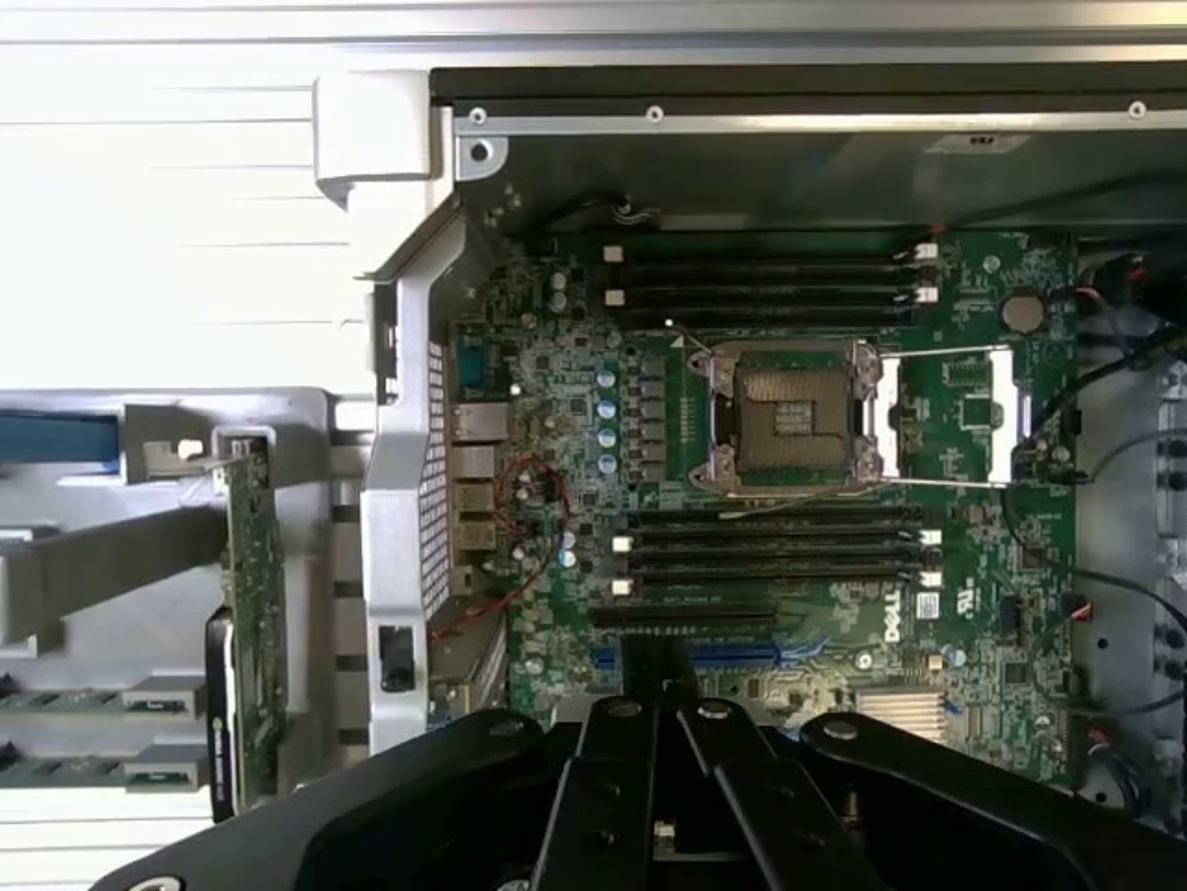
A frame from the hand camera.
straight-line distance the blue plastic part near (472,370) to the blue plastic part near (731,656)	19.0 cm.
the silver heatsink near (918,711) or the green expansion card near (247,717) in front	The green expansion card.
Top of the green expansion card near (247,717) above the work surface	7.5 cm.
